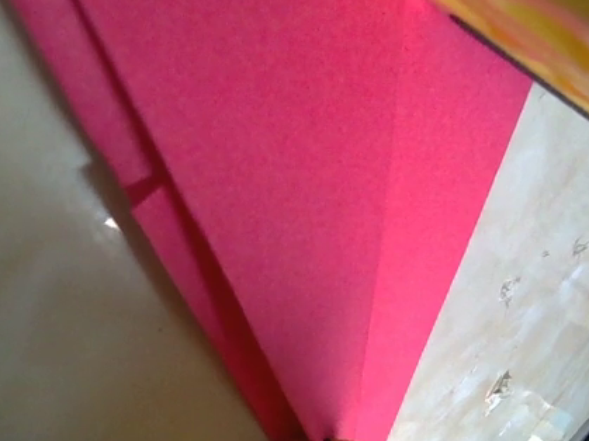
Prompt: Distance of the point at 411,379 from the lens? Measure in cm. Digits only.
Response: 10.7

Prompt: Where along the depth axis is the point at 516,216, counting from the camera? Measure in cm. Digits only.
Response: 11.3

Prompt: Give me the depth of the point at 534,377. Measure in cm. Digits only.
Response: 16.9

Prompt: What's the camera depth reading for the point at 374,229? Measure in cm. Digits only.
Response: 7.8

